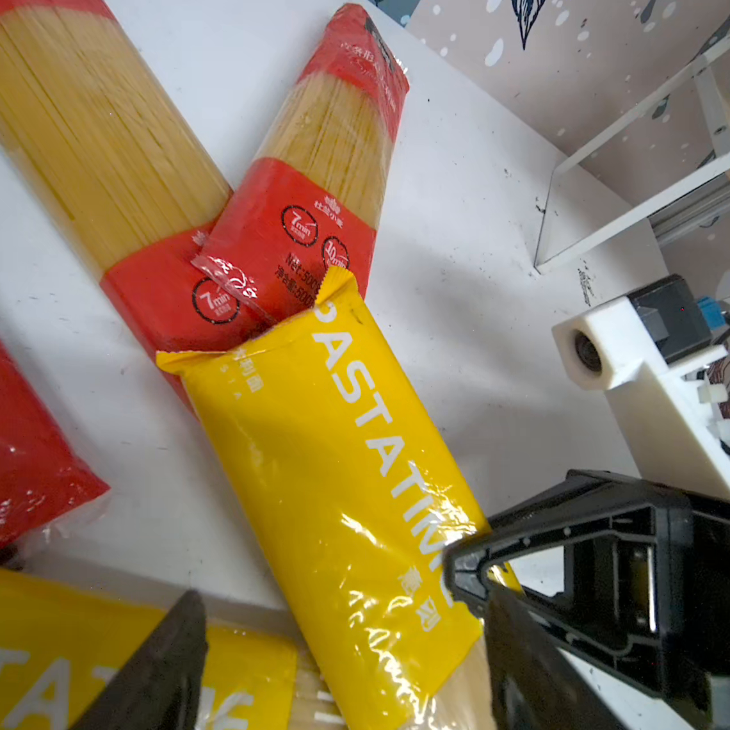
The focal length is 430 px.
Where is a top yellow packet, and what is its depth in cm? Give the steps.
Pixel: (352, 490)
Edges: (264, 551), (449, 454)
Apparent size = sqrt((449 - 264)^2 + (551 - 454)^2) = 209 px
True size ≈ 8.2 cm
Distance = focal length * true size / apparent size = 430 * 8.2 / 209 = 16.9 cm
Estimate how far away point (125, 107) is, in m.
0.199
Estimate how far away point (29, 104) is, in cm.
17.5
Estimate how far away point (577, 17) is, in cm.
49.4
